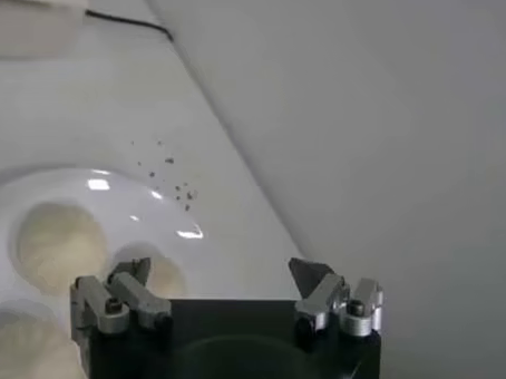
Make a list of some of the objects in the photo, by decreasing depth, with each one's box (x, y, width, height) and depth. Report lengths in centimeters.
1. round white dough bun: [110, 243, 77, 56]; 41.3 cm
2. round white dough bun: [17, 203, 91, 92]; 35.2 cm

